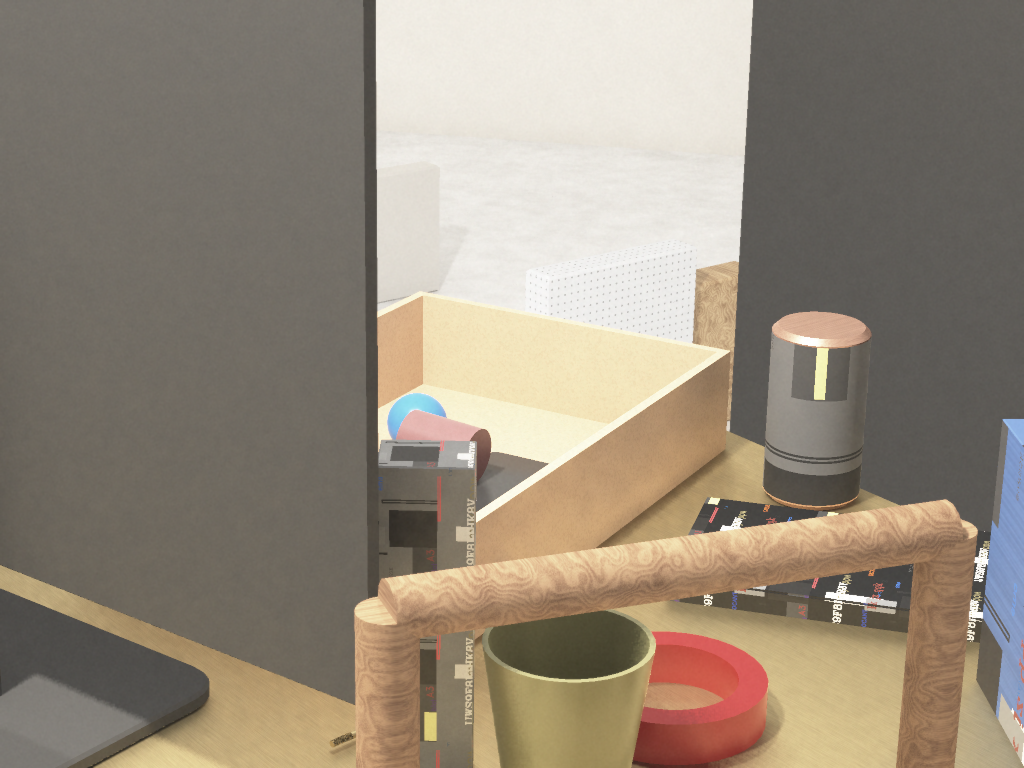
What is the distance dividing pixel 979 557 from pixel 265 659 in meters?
0.52

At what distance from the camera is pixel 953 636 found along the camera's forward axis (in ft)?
3.17

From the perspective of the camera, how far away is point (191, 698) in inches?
45.91

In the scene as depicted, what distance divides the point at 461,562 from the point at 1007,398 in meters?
0.91

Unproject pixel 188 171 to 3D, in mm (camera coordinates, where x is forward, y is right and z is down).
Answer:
(970, -146, -96)

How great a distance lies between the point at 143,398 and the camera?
103.0 cm

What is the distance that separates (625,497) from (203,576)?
0.43 m

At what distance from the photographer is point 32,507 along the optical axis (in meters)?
1.11

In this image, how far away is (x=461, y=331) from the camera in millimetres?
1625

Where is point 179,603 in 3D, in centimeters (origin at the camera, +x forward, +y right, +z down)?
(105.5, -16.4, 10.8)

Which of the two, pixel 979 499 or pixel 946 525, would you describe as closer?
pixel 946 525

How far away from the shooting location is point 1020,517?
1132 mm

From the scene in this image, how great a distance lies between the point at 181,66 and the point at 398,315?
26.03 inches

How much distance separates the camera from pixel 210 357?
99.4cm

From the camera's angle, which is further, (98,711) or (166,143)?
(98,711)

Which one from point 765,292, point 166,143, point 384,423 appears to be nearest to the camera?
point 166,143

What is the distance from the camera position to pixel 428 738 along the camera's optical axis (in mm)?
1080
